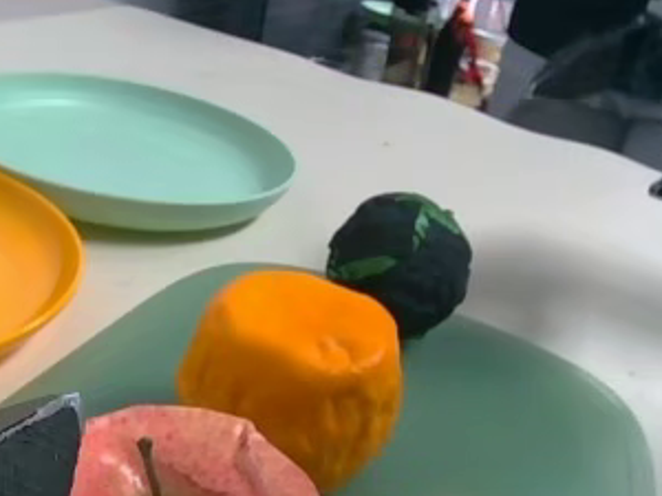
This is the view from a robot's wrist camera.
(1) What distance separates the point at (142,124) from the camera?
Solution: Somewhere near 542 millimetres.
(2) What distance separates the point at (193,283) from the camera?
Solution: Somewhere near 374 millimetres.
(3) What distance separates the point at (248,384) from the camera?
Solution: Somewhere near 236 millimetres.
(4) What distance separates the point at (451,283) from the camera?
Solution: Somewhere near 347 millimetres.
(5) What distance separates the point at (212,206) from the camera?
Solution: Somewhere near 413 millimetres.
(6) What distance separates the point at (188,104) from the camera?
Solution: Somewhere near 562 millimetres.
